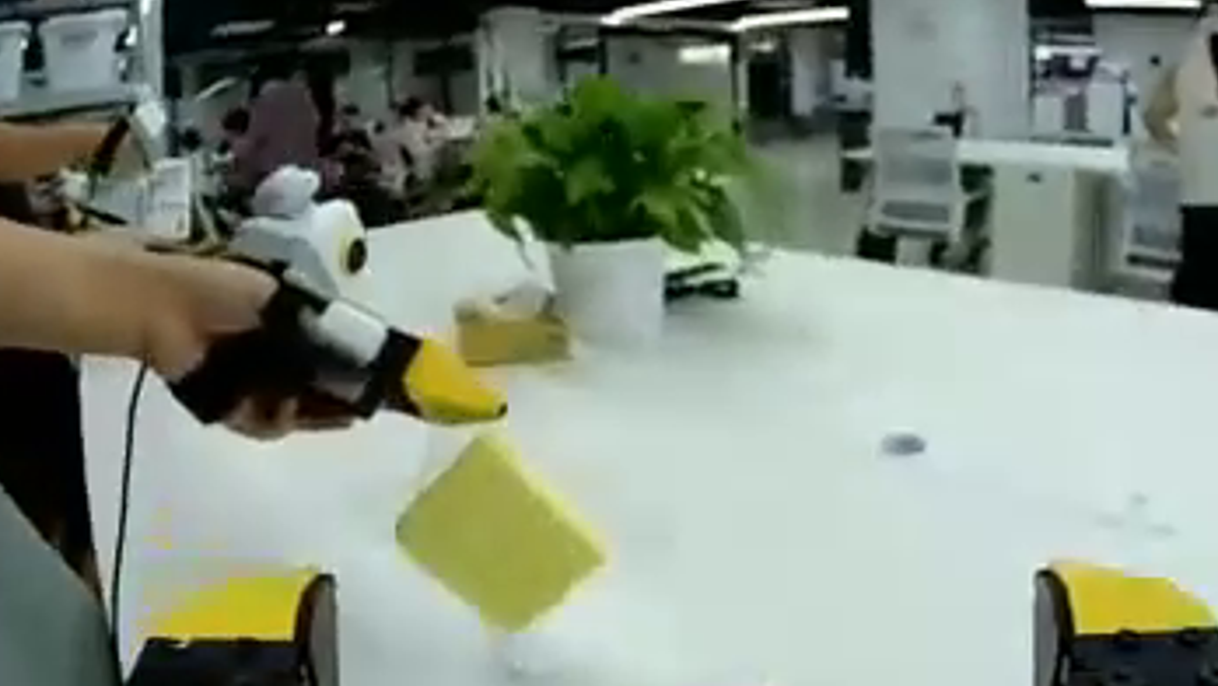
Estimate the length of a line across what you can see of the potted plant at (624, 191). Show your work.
Real size ≈ 25.7 cm
Edges: (550, 246), (722, 119)
Apparent size = √((722 − 550)² + (246 − 119)²) = 214 px
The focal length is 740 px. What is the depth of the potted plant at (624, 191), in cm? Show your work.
Distance from the camera = focal length × real size ÷ apparent size = 740 × 25.7 ÷ 214 = 88.9 cm
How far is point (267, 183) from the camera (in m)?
0.377
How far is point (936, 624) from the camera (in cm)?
37.3
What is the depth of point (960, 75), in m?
5.015
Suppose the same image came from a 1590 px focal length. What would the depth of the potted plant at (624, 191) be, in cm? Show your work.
Distance from the camera = focal length × real size ÷ apparent size = 1590 × 25.7 ÷ 214 = 190.9 cm
